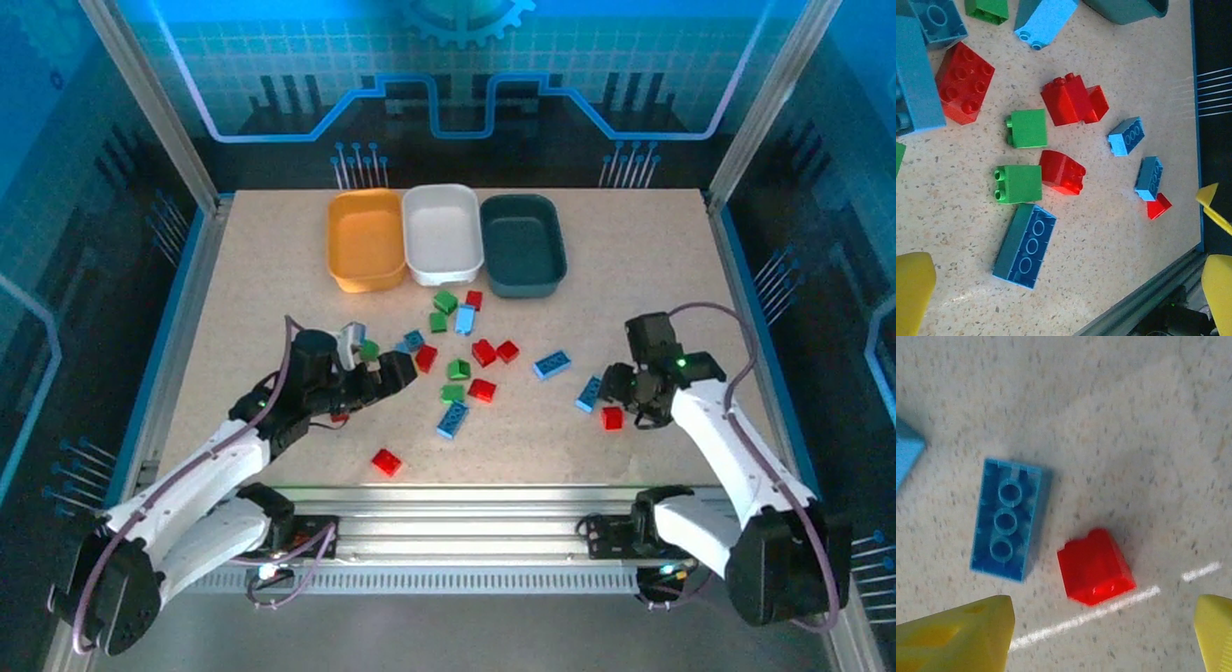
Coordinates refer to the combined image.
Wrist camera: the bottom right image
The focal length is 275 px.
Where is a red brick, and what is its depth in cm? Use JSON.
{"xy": [1096, 567], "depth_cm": 14.4}
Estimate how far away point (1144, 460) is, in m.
0.157
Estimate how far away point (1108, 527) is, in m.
0.165
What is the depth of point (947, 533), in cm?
17.5
